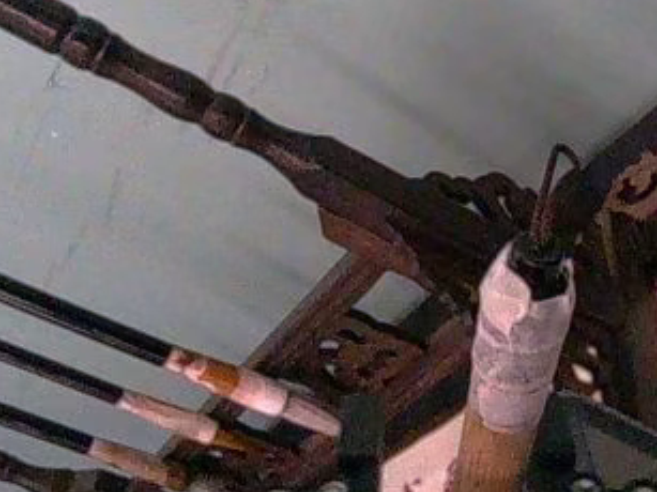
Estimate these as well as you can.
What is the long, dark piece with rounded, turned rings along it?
It is a turned wooden bar that forms part of a dark wooden frame.
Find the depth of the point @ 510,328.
13.7 cm.
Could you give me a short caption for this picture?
Brush-like tools with pale wrappings beside a dark, carved wooden frame.
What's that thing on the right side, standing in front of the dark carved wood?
It looks like a large brush hanging upright, with a light brown lower part, a pale wrapped section and a dark loop at the top.
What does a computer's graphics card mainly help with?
Drawing images on the screen
